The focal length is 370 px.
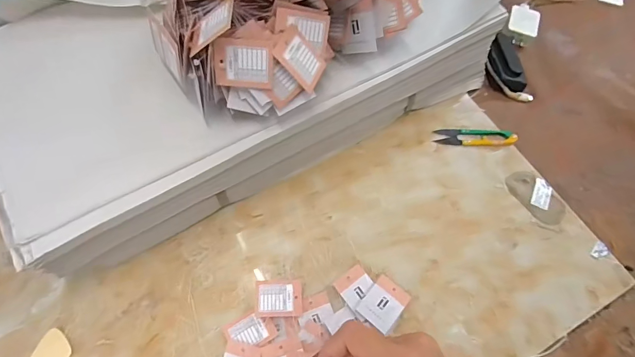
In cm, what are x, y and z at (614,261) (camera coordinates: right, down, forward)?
(33.8, 9.5, 43.7)

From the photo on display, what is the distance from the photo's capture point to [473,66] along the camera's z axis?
0.501 m

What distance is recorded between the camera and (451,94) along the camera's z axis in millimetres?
523

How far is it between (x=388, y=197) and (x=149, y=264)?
290 millimetres

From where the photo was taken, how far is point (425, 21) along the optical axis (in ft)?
1.381

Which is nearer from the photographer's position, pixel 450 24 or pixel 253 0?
pixel 253 0

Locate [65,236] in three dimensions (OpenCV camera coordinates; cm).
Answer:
(-22.6, 5.2, 32.6)

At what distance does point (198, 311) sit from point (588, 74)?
0.667 meters

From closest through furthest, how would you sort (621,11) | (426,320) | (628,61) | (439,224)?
(426,320) → (439,224) → (628,61) → (621,11)

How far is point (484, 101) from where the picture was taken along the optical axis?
21.74 inches

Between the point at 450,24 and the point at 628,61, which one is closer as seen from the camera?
the point at 450,24

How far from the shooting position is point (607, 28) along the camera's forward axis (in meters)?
0.650

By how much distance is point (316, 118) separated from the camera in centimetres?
39.3

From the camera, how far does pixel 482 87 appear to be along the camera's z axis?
55.3 cm

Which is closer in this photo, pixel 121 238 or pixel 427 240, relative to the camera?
pixel 121 238

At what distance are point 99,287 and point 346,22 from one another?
0.384 meters

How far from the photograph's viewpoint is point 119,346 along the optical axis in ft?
1.240

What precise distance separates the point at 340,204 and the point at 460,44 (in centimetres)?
22.9

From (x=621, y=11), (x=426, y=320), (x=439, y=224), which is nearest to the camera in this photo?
(x=426, y=320)

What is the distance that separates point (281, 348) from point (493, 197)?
12.03 inches

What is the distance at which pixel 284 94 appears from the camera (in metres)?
0.337

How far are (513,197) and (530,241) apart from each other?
0.056 metres

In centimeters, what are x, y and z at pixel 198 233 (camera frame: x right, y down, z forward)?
(-13.9, 6.4, 42.8)
